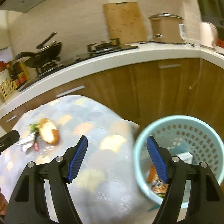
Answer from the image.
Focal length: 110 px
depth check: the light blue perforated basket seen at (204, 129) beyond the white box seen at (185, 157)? no
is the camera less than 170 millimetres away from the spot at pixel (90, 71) no
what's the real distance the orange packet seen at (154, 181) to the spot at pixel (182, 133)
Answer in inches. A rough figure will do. It's about 8 inches.
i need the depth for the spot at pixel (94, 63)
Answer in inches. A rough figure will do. I'd estimate 15 inches.
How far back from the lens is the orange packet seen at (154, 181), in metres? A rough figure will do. I'd say 0.28 metres.
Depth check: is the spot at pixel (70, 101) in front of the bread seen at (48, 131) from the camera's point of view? no
